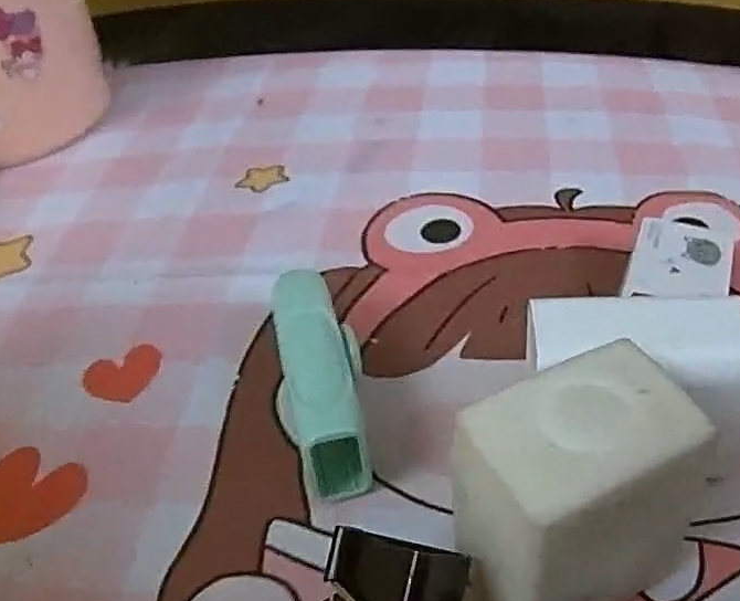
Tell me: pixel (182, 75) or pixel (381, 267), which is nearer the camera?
pixel (381, 267)

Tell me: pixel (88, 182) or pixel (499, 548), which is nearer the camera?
pixel (499, 548)

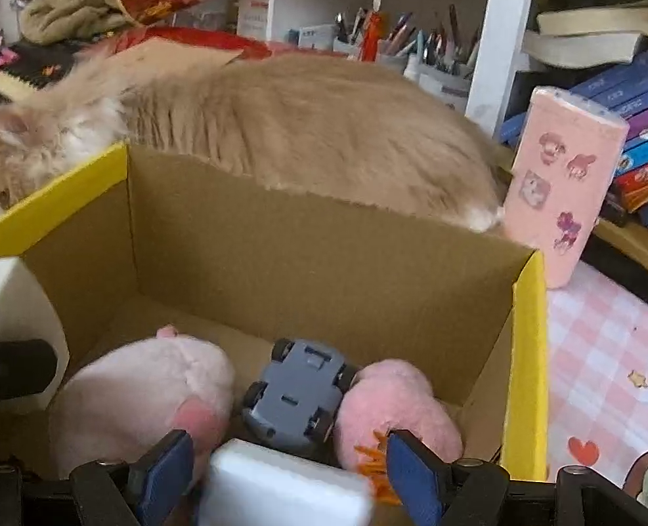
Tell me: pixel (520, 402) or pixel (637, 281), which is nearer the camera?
pixel (520, 402)

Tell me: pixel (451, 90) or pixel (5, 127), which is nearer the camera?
pixel (5, 127)

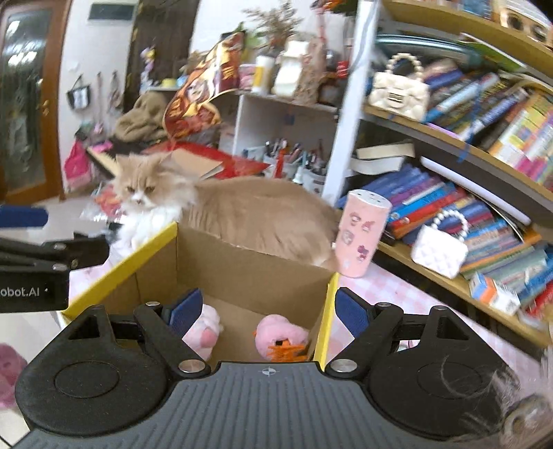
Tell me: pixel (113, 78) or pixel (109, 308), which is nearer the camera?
pixel (109, 308)

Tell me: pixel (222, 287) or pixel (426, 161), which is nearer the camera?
pixel (222, 287)

